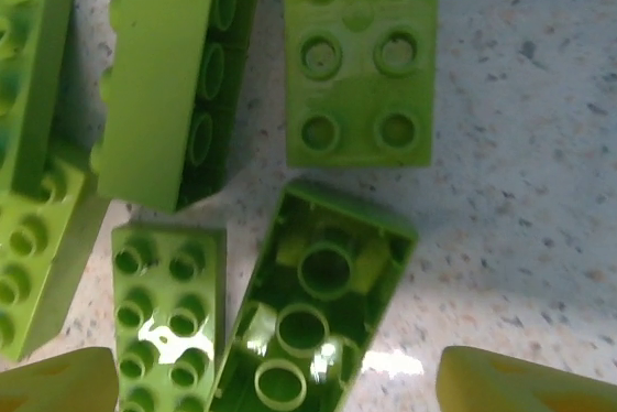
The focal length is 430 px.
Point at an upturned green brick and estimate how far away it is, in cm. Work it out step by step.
Pixel: (307, 364)
Edges: (245, 293), (368, 346)
Apparent span = √((368 - 245)² + (346 - 293)²) = 134 px
Physical span ≈ 3.1 cm
Distance = focal length × physical span / apparent span = 430 × 3.1 / 134 = 9.9 cm
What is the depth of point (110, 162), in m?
0.093
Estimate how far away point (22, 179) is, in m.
0.100
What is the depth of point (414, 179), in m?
0.111
